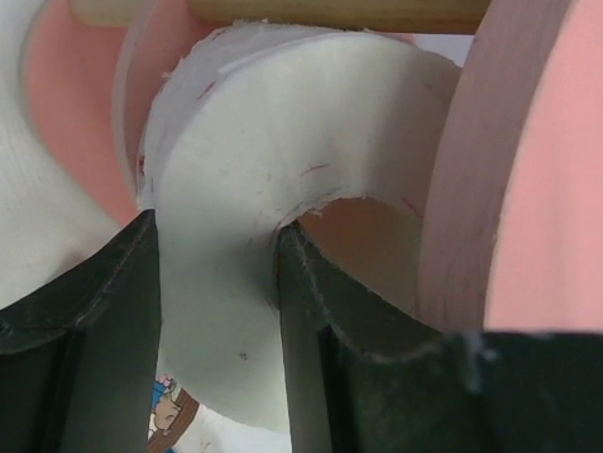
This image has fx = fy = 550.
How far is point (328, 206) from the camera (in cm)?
16.7
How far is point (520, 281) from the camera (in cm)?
9.9
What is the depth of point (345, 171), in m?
0.146
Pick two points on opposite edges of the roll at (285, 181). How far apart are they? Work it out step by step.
True size: about 11.2 cm
Opposite edges: (239, 420), (315, 28)
Size in pixels = sqrt((315 - 239)^2 + (420 - 28)^2) = 399 px
